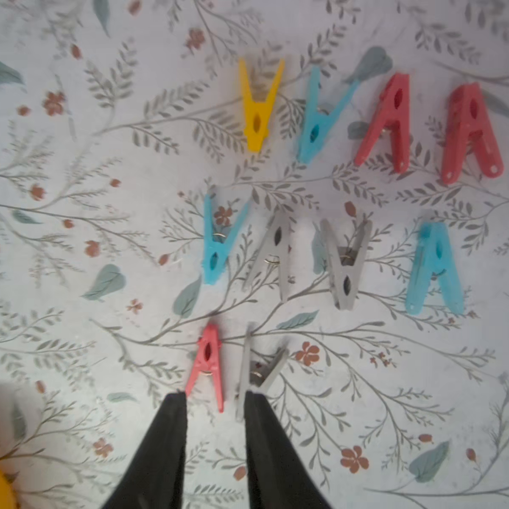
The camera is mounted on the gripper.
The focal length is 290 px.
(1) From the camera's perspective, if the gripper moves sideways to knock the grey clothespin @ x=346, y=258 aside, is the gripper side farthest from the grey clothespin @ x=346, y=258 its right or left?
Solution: Left.
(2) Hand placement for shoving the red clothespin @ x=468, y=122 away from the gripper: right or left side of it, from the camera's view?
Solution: Left.
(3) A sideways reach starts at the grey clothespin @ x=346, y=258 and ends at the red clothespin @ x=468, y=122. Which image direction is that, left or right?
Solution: Right.
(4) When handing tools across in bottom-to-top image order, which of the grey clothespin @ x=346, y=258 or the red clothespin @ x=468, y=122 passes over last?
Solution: The red clothespin.
